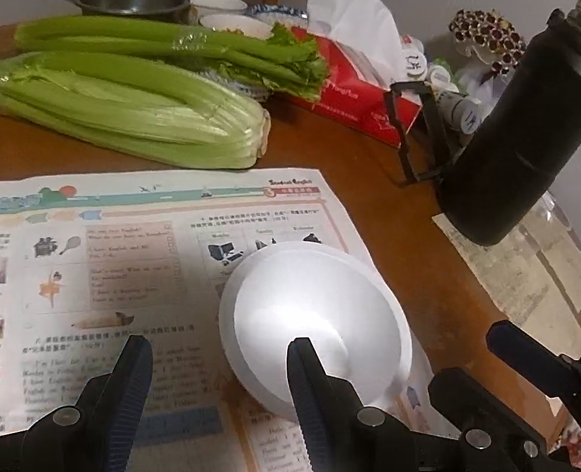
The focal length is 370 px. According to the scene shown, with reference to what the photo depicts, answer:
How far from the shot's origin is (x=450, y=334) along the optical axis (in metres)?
0.285

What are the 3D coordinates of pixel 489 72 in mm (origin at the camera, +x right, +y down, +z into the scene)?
(386, -302, 572)

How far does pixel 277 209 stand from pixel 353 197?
8.8cm

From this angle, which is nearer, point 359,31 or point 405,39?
point 359,31

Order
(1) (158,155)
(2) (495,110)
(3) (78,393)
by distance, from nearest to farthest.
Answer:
(3) (78,393) → (1) (158,155) → (2) (495,110)

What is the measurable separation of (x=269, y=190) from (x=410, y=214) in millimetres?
152

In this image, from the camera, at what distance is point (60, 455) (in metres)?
0.054

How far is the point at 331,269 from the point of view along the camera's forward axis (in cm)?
22.0

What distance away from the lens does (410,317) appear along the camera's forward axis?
279 millimetres

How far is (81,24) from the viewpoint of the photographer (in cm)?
32.5

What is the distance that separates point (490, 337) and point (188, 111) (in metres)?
0.258

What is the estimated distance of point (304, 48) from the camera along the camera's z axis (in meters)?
0.299

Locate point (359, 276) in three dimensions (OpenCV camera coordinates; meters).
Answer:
(0.042, 0.024, 0.218)

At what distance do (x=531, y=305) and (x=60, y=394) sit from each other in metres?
0.451

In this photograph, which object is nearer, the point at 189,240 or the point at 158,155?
the point at 189,240

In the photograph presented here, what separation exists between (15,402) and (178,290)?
123 millimetres

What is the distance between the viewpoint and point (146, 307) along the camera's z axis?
8.18 inches

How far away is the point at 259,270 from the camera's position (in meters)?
0.197

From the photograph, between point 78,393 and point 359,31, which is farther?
point 359,31

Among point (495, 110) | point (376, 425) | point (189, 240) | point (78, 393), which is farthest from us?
point (495, 110)

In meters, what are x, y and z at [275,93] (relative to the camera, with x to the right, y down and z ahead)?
(-0.014, -0.173, 0.427)

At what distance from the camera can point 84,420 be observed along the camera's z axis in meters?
0.066

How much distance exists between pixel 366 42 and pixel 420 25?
514 millimetres
